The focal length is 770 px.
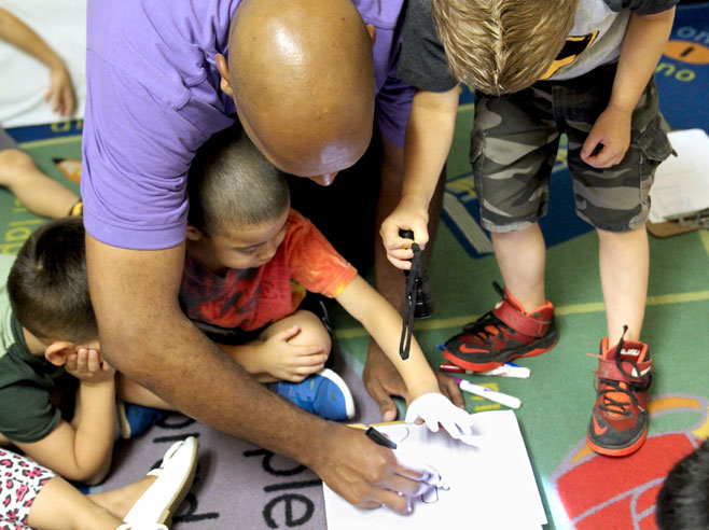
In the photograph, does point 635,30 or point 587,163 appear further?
point 587,163

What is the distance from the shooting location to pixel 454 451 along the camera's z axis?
1.16 metres

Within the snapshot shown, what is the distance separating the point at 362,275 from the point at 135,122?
0.67m

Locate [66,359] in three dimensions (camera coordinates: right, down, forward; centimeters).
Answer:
(-44, 14, 117)

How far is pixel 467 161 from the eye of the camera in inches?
66.9

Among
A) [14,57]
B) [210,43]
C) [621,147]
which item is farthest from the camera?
[14,57]

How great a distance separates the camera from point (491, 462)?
115 cm

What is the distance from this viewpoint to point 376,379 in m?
1.28

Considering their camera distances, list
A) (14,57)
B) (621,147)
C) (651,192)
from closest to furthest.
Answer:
(621,147)
(651,192)
(14,57)

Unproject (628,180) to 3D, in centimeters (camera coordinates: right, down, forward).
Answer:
(40, -12, 113)

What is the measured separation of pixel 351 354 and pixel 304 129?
0.64 metres

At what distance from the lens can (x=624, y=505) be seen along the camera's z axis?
3.67 ft

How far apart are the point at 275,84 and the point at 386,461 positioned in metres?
0.57

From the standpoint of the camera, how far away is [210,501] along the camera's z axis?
1180 mm

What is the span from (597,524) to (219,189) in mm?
714

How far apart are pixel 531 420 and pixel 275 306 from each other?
457 mm

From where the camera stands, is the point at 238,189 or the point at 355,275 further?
the point at 355,275

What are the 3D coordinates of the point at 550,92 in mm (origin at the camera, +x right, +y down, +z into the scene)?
(283, -250, 1113)

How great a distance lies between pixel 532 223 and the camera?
4.07 feet

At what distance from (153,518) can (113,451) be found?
0.64ft

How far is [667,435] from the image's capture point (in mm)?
1202

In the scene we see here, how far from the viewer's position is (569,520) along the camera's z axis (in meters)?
1.11

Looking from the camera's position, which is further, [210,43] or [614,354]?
[614,354]
